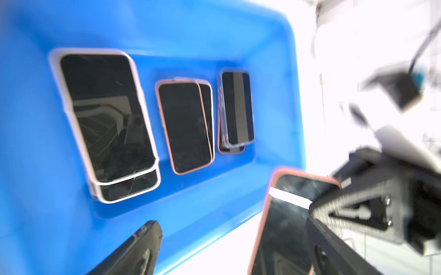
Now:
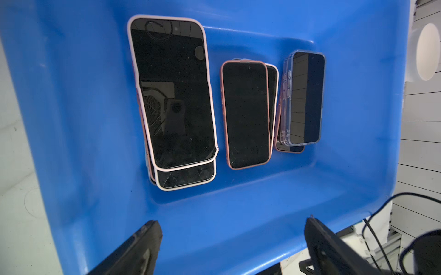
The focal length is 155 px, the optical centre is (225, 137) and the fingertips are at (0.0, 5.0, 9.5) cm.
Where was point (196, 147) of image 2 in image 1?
[136, 158]
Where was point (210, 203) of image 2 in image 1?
[157, 207]
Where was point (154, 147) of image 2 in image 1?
[94, 165]
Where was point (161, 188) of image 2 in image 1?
[105, 201]
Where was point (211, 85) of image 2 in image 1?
[146, 103]
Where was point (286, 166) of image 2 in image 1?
[230, 165]
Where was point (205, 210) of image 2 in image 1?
[154, 213]
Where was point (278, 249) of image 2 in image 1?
[218, 229]
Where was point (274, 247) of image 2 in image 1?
[214, 229]
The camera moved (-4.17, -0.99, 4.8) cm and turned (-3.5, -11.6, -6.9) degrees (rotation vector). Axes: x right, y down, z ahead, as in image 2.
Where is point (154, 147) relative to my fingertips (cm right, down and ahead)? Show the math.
In image 1: (94, 165)
Lens distortion: small, but non-square pixels can throw off triangulation
Estimated depth ≈ 17.3 cm
Right of the camera = (x - centre x) · depth / focal length = (154 - 225) · 17.3 / 155 = -7.9 cm
Down from the camera = (y - centre y) · depth / focal length = (147 - 137) · 17.3 / 155 = 1.1 cm
From the fingertips = (right, down, depth) - fingertips = (-7.9, 1.1, 17.3) - (0.0, 5.0, 9.5) = (-7.9, -3.9, 7.8) cm
Would the fingertips close on that exact spot? no
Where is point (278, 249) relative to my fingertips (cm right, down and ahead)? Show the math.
In image 1: (218, 229)
Lens distortion: small
Corrected for the turn = (218, 229) rotated by (3.5, 11.6, 6.9) degrees = (239, 217)
Disparity in x = 239 - 278 = -39 px
Pixels from centre = 239 - 225 = 14 px
Depth = (focal length · move right - pixels from centre · move ahead) / disparity = (155 · (-4.17) - 14 · 4.8) / (-39) = (-646.35 - 67.2) / (-39) = -713.55 / (-39) = 18.3 cm
Right of the camera ≈ 6.2 cm
Down from the camera ≈ 12.4 cm
From the fingertips = (right, down, depth) - fingertips = (6.2, 12.4, 18.3) - (0.0, 5.0, 9.5) = (6.2, 7.4, 8.8) cm
Would the fingertips close on that exact spot? no
